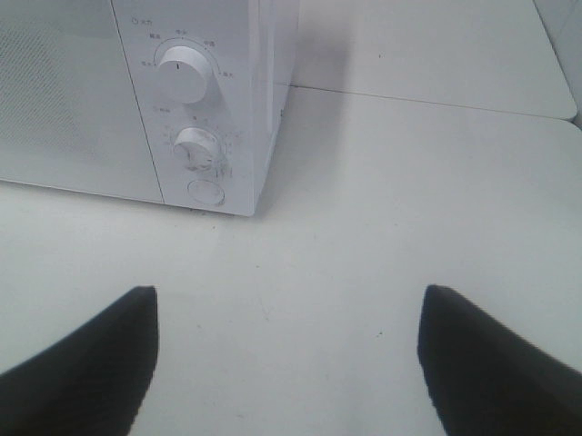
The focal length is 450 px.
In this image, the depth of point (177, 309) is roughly 0.406 meters.
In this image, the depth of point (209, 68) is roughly 0.322 meters.
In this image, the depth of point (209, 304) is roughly 0.409 meters.
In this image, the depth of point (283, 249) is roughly 0.451 meters.
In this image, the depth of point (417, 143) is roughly 0.560 meters.
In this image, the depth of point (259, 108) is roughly 0.379 meters.
